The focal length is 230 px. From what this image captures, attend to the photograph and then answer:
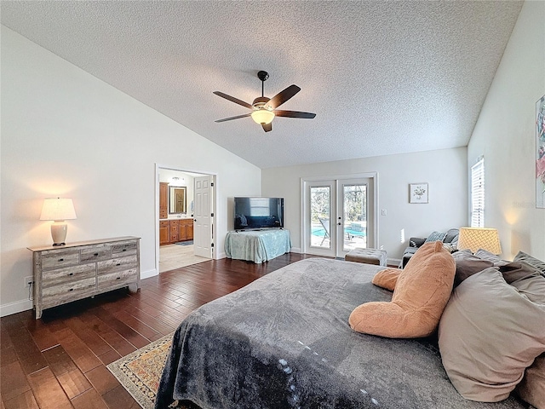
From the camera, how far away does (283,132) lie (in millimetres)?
4488

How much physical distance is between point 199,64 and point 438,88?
116 inches

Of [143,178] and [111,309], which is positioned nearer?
[111,309]

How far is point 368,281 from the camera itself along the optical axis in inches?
76.2

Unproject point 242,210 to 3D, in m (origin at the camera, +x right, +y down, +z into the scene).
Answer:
(-0.74, 0.14, 5.73)

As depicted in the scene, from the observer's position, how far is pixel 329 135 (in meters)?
4.38

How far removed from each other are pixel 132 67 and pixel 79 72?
2.82 ft

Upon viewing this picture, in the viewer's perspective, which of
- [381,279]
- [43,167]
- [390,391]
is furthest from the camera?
[43,167]

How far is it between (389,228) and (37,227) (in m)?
5.87

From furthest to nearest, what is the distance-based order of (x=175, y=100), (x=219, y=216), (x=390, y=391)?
(x=219, y=216) → (x=175, y=100) → (x=390, y=391)

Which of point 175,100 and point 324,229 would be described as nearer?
point 175,100

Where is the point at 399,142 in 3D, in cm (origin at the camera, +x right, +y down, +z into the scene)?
(239, -116, 441)

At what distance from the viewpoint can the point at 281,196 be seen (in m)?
6.47

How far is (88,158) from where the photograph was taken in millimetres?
3465

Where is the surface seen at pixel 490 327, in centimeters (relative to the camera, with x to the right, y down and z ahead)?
(78, 44, 85)

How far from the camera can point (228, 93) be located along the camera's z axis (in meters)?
3.45

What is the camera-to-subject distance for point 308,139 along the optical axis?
4.64 metres

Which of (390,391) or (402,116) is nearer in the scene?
(390,391)

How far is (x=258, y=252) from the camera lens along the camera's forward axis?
5.12 meters

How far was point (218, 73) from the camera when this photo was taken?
3.08 m

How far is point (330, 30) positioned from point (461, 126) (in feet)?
9.24

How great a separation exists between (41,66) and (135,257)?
110 inches

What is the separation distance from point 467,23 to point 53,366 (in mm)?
4419
